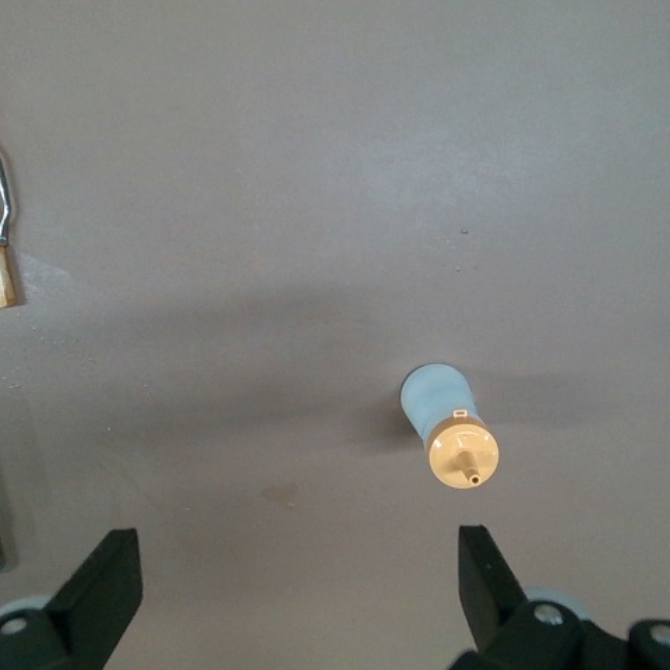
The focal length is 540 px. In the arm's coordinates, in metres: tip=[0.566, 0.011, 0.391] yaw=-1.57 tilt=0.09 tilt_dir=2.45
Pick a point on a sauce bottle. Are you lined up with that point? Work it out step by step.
Sauce bottle: pixel (451, 432)
Spot straight below the gripper: (345, 323)
Error right in the picture ≈ 0.085 m
Error up in the picture ≈ -0.058 m
Picture right, in the arm's axes = (cos(yaw), sin(yaw)) = (cos(-1.57), sin(-1.57)) = (0.001, -1.000)
Picture up, in the arm's axes = (-sin(yaw), cos(yaw)) = (1.000, 0.001)
Move = error right × picture right + error up × picture up = 0.085 × (0.001, -1.000) + (-0.058) × (1.000, 0.001) = (-0.058, -0.085) m
New position = tip + move = (0.566, 0.011) + (-0.058, -0.085) = (0.508, -0.074) m
Length of the move = √((-0.058)² + (-0.085)²) = 0.103 m
Lined up (within 0.02 m)? 0.103 ≥ 0.02, so no
